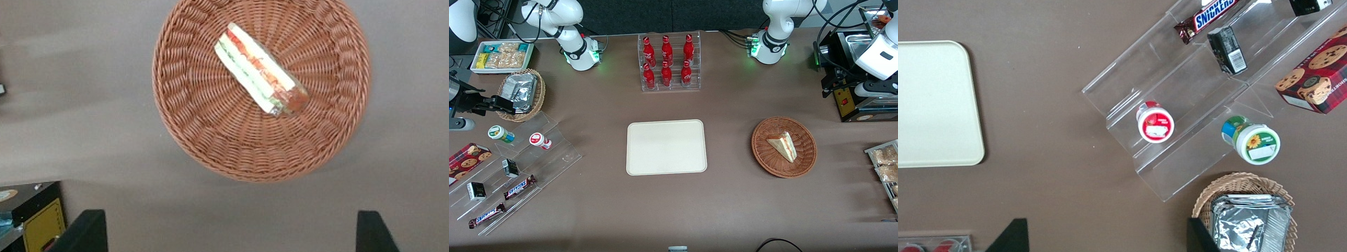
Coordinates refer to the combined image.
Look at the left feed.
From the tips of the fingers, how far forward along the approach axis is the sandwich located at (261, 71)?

361mm.

